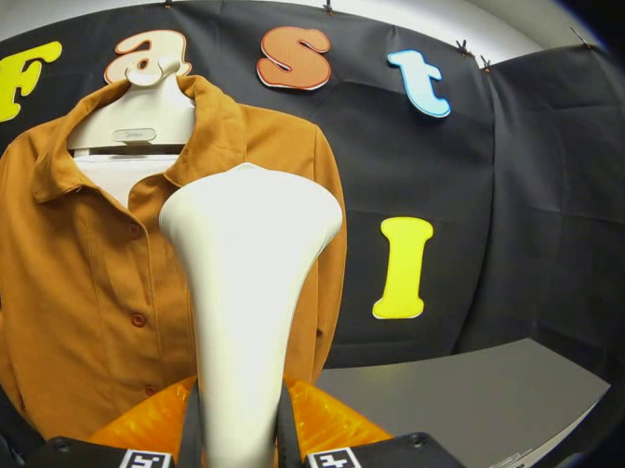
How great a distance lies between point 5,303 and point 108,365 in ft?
0.49

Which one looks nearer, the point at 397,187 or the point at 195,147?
the point at 195,147

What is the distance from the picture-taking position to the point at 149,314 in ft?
0.81

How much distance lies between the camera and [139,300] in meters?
0.24

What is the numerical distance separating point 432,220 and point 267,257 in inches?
33.44

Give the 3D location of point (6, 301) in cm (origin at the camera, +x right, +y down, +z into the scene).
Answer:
(-32.4, 8.2, 19.6)

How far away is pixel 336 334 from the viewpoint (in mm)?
807

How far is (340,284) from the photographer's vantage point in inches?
11.93

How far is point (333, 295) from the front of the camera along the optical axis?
29.5cm

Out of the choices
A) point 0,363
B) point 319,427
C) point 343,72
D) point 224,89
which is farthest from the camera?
point 343,72

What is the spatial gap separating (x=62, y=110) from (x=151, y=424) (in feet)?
2.72

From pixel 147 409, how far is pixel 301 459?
0.06 meters

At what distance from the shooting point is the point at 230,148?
0.878 feet

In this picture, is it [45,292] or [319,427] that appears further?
[45,292]

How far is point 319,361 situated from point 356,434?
0.23 m

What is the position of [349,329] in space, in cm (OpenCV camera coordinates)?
(11.3, 30.2, 81.7)

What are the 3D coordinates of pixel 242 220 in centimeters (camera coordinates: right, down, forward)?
(-2.7, -0.6, 11.8)

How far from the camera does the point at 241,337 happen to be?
0.11m

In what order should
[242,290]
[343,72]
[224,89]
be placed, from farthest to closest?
[343,72], [224,89], [242,290]

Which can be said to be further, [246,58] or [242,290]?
[246,58]

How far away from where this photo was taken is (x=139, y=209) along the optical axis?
0.799ft

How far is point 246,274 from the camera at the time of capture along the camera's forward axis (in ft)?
0.37

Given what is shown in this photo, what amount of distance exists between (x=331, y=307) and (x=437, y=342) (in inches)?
32.84
